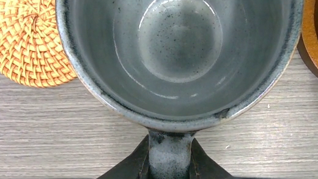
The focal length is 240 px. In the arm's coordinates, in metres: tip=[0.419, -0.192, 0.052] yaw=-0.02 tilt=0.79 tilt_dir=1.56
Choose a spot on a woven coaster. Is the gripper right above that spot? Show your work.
Woven coaster: at (18, 23)
Where the gripper would land: (167, 140)
Error right in the image ≈ -0.106 m
Error up in the image ≈ 0.077 m
Image right, in the arm's axes = (cos(yaw), sin(yaw)) = (cos(-0.02), sin(-0.02)) = (1.000, -0.020)
Image up, in the arm's axes = (-sin(yaw), cos(yaw)) = (0.020, 1.000)
Move = error right · image right + error up · image up = -0.106 · (1.000, -0.020) + 0.077 · (0.020, 1.000) = (-0.104, 0.079) m
New position = tip + move = (0.419, -0.192) + (-0.104, 0.079) = (0.315, -0.113) m
Distance to move = √((-0.104)² + 0.079²) = 0.131 m
Lined up (within 0.02 m)? 0.131 ≥ 0.02, so no
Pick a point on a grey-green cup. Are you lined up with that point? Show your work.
Grey-green cup: at (180, 39)
Where the gripper would land: (167, 140)
Error right in the image ≈ 0.007 m
Error up in the image ≈ 0.057 m
Image right, in the arm's axes = (cos(yaw), sin(yaw)) = (cos(-0.02), sin(-0.02)) = (1.000, -0.020)
Image up, in the arm's axes = (-sin(yaw), cos(yaw)) = (0.020, 1.000)
Move = error right · image right + error up · image up = 0.007 · (1.000, -0.020) + 0.057 · (0.020, 1.000) = (0.008, 0.057) m
New position = tip + move = (0.419, -0.192) + (0.008, 0.057) = (0.427, -0.135) m
Distance to move = √(0.008² + 0.057²) = 0.058 m
Lined up (within 0.02 m)? 0.058 ≥ 0.02, so no
